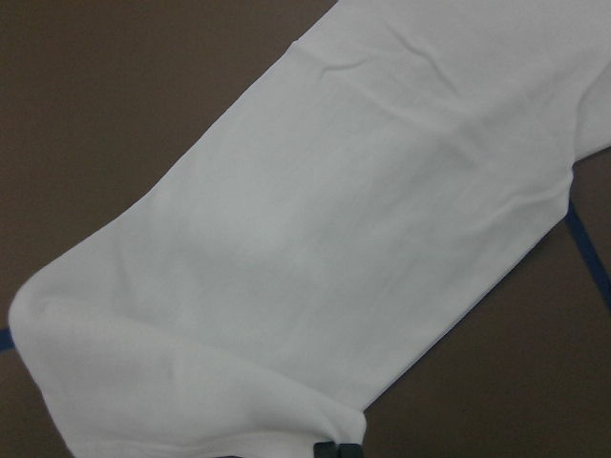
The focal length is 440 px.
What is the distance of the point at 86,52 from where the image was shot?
25.5cm

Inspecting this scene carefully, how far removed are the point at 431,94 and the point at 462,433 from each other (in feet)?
0.62

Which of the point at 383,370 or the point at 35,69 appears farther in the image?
the point at 35,69

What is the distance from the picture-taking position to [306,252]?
0.769ft

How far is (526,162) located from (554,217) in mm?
35

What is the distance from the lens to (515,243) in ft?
0.82

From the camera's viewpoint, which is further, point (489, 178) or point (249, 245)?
point (489, 178)

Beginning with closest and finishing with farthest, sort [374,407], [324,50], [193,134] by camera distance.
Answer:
[374,407], [193,134], [324,50]

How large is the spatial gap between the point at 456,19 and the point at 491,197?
12.3cm

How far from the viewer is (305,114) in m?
0.26

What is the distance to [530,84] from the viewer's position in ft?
0.91

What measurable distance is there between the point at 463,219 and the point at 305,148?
9.8 cm

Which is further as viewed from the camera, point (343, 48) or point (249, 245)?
point (343, 48)

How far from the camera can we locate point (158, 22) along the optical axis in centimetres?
26.5

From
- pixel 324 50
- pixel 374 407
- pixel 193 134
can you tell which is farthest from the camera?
pixel 324 50

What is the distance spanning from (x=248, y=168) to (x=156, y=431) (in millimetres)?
136

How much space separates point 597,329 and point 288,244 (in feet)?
0.57

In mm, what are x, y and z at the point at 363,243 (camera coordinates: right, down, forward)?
(31, 7, 239)

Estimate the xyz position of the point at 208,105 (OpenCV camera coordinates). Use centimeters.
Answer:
(-5.5, -7.2, 25.3)

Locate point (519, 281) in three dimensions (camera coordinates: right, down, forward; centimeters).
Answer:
(11.8, 2.8, 24.4)

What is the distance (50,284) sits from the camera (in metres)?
0.21

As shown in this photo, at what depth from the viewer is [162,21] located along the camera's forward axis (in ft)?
0.87

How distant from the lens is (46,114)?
242mm
